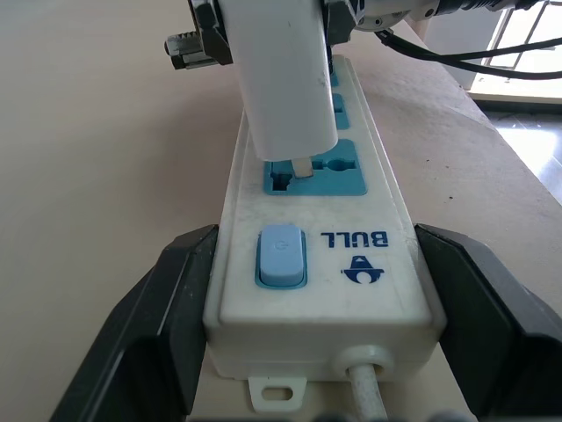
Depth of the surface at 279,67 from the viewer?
3.2 in
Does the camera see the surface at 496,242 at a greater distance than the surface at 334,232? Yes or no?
Yes
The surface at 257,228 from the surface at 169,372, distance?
1.8 in
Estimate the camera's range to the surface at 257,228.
3.9 in
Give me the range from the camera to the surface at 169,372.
2.5 in
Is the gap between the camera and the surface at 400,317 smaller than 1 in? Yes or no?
No
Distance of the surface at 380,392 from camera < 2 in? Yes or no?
No
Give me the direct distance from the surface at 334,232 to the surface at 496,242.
3.6 in
